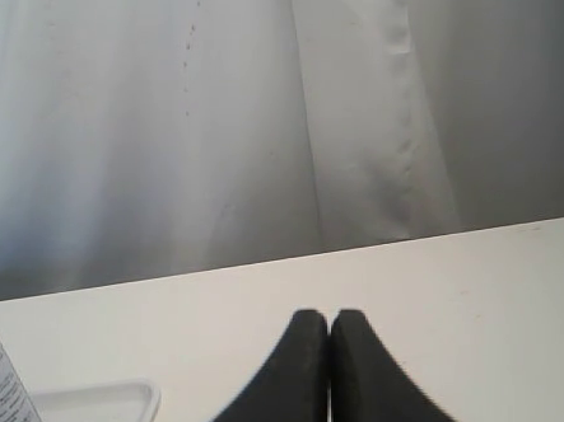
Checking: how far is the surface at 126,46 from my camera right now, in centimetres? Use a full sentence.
In camera coordinates, the surface at 126,46 has a depth of 78.3 cm.
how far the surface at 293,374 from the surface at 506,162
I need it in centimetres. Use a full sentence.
The direct distance between the surface at 293,374 and the surface at 506,162 works out to 79.7 cm.
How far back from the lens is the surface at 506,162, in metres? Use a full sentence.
The z-distance from the camera to the surface at 506,162 is 0.824 m.
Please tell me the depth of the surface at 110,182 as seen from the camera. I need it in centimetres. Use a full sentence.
The camera sees the surface at 110,182 at a depth of 84.1 cm.
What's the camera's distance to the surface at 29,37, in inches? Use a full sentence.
The estimated depth of the surface at 29,37 from the camera is 30.7 in.
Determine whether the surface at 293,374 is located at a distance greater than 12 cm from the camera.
No.
